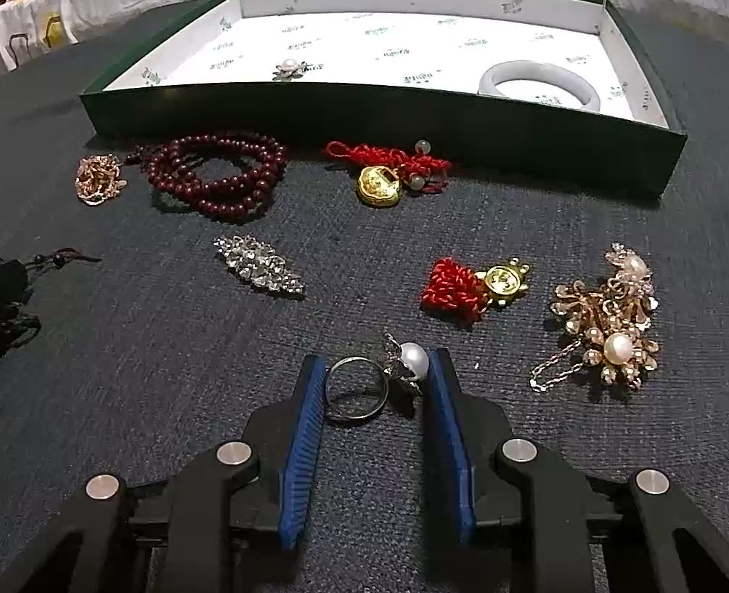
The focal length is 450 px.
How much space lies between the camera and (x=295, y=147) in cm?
20.3

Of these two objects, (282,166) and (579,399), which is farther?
(282,166)

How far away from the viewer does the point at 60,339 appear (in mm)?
151

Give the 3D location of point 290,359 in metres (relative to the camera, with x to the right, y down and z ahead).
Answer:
(-0.024, 0.020, 0.140)

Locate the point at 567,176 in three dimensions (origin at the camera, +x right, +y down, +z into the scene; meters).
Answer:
(0.088, -0.051, 0.175)

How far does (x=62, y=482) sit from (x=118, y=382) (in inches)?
1.70

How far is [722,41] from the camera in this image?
1.170 feet

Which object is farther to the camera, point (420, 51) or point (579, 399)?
point (420, 51)

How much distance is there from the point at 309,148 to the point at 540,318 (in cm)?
13.0

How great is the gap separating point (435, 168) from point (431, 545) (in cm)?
13.7

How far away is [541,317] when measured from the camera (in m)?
0.140

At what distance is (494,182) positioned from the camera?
179mm

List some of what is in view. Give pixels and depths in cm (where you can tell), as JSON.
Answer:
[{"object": "white bangle", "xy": [542, 84]}, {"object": "gold pearl brooch", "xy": [611, 330], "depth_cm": 12.0}, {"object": "pearl ring", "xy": [371, 377]}, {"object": "wide green box", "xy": [371, 119], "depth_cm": 18.0}, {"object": "small pearl flower pin", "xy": [290, 69], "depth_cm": 25.2}, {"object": "gold charm", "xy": [390, 174], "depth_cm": 17.9}]

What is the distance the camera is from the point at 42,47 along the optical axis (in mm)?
675

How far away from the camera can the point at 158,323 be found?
152mm

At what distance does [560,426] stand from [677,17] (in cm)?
56.0

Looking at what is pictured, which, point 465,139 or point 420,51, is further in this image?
point 420,51

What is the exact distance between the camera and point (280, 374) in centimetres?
13.7
